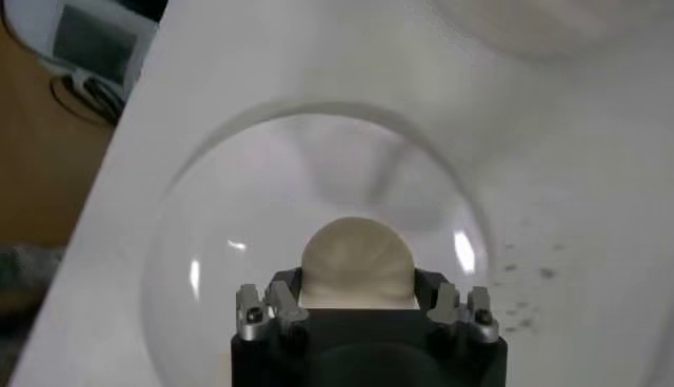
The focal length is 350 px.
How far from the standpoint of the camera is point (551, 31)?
0.35 meters

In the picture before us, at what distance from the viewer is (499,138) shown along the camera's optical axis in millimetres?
355

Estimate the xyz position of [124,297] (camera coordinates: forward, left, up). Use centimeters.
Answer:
(32.1, 20.0, -9.2)

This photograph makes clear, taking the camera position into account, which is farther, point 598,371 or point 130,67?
point 130,67

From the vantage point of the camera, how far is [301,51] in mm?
333

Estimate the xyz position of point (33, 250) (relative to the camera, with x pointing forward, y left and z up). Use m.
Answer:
(1.010, 0.898, -0.155)

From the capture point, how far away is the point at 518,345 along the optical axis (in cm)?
36.5

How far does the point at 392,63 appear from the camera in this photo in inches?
13.47

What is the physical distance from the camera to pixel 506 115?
355 millimetres

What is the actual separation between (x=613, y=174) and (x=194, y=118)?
43.3 centimetres

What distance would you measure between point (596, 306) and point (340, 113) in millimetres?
343

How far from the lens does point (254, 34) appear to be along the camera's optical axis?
328 mm

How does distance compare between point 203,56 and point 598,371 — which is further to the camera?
point 598,371

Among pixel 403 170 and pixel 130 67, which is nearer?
pixel 403 170

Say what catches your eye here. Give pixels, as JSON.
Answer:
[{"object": "gripped bun", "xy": [355, 263]}]

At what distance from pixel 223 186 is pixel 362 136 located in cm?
13.4

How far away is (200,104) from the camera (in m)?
0.33

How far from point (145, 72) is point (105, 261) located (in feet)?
0.58
